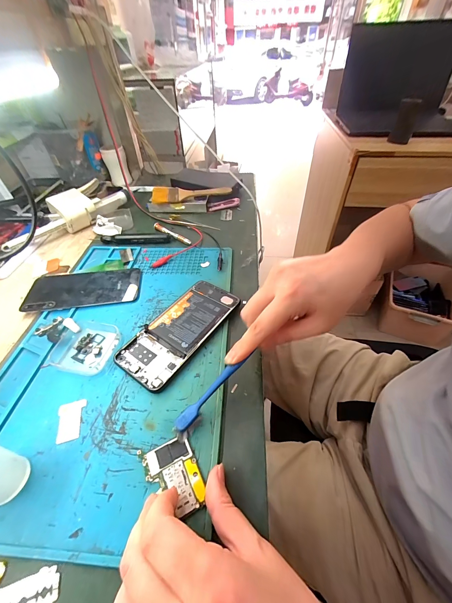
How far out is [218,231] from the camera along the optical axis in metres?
0.464

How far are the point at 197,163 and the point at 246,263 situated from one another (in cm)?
240.0

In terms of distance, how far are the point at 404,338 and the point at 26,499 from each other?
4.566ft

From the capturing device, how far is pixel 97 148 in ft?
1.967

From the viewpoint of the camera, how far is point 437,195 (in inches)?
12.38

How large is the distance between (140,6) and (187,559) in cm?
230.9

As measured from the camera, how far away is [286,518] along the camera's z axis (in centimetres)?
34.7

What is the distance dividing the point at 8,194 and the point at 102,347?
1.449 feet

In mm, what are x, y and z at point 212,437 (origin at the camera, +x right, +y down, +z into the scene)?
(-13, 124, 227)

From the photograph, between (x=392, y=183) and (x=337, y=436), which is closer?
(x=337, y=436)

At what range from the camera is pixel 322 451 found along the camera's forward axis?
427mm

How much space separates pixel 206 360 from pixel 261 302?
0.094 meters

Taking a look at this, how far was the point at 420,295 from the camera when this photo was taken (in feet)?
4.015

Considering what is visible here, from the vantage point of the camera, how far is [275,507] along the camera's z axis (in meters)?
0.356

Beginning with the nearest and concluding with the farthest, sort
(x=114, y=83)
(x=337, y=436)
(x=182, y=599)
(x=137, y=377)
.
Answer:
(x=182, y=599) → (x=137, y=377) → (x=337, y=436) → (x=114, y=83)

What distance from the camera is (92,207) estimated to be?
1.586 ft

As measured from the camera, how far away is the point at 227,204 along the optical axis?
21.07 inches

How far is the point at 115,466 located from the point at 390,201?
0.973 metres

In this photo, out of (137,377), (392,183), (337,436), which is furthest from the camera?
(392,183)

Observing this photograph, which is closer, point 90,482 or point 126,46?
point 90,482

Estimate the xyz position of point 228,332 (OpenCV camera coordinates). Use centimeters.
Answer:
(0.3, 3.9, 31.6)

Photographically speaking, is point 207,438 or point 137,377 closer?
point 207,438

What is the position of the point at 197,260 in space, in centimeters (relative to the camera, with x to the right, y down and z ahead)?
(-4.7, -6.8, 41.1)
